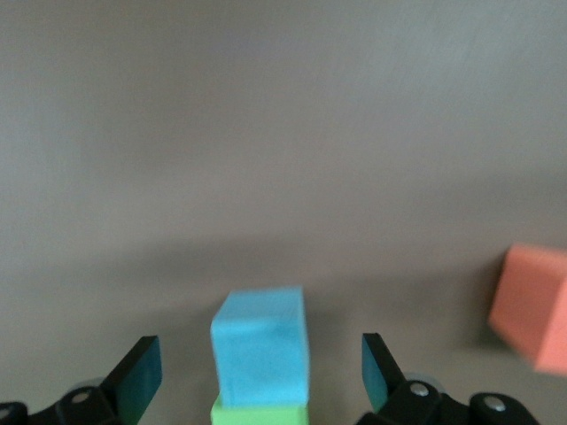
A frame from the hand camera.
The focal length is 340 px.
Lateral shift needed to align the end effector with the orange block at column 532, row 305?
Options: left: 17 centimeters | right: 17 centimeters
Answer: right: 17 centimeters
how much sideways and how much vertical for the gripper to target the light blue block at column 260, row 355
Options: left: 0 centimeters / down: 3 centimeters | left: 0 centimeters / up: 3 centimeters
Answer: left: 0 centimeters / down: 3 centimeters
